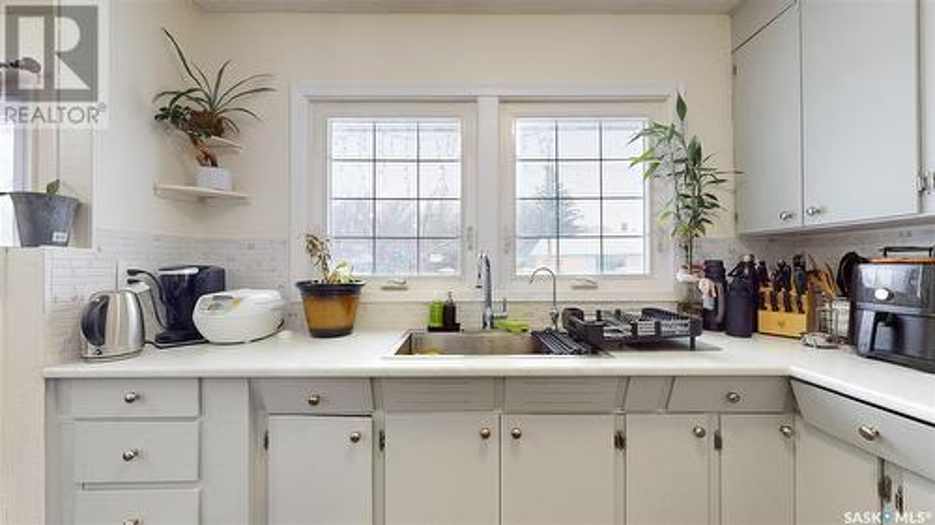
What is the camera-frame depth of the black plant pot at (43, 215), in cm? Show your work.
Opposite edges: (12, 205), (79, 205)
Actual size parallel to the image plane ≈ 22.1 cm
Apparent size = 79 - 12 = 67 px
Focal length ≈ 410 px
Distance = focal length · actual size / apparent size = 410 · 22.1 / 67 = 135.2 cm
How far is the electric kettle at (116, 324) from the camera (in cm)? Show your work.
Opposite edges: (112, 289), (112, 359)
Actual size parallel to the image plane ≈ 23.8 cm
Apparent size = 359 - 289 = 70 px
Distance = focal length · actual size / apparent size = 410 · 23.8 / 70 = 139.4 cm
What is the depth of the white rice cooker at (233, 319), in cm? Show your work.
Opposite edges: (192, 319), (284, 312)
Actual size parallel to the image plane ≈ 38.3 cm
Apparent size = √((284 - 192)² + (319 - 312)²) = 92 px
Distance = focal length · actual size / apparent size = 410 · 38.3 / 92 = 170.7 cm
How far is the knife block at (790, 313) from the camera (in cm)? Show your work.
Opposite edges: (757, 312), (816, 312)
Actual size parallel to the image plane ≈ 25.5 cm
Apparent size = 816 - 757 = 59 px
Distance = focal length · actual size / apparent size = 410 · 25.5 / 59 = 177.2 cm
